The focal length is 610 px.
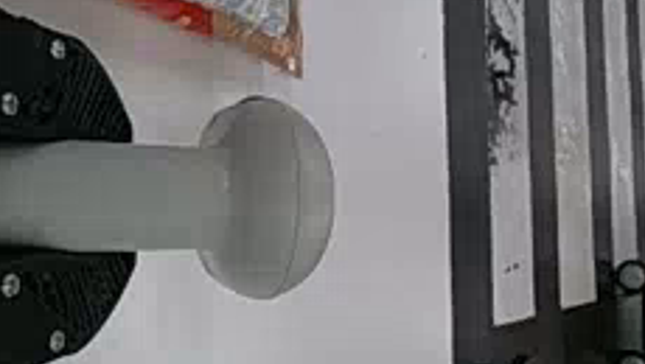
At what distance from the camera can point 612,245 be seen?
355.1 cm

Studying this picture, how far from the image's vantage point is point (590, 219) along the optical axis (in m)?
3.274

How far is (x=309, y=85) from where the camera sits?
16.35 inches

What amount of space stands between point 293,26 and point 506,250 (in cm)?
223.3

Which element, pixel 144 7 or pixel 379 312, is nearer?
pixel 144 7

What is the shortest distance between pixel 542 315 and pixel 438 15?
240.5 centimetres

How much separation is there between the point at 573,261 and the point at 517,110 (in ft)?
3.018

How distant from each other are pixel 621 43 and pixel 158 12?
434.5 centimetres

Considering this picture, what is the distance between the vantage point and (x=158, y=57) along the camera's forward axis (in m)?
0.322

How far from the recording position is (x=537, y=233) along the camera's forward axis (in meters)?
2.682

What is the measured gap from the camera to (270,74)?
1.267 ft

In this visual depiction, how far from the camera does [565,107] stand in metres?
3.070

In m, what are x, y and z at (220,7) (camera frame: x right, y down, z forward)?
(-0.051, -0.088, 0.305)

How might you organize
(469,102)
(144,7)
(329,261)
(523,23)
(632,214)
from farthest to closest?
(632,214), (523,23), (469,102), (329,261), (144,7)

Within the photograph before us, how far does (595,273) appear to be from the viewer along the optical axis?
3301 millimetres

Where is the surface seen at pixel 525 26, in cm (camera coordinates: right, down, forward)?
(91.3, -70.0, 274.1)

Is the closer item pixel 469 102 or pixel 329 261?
pixel 329 261
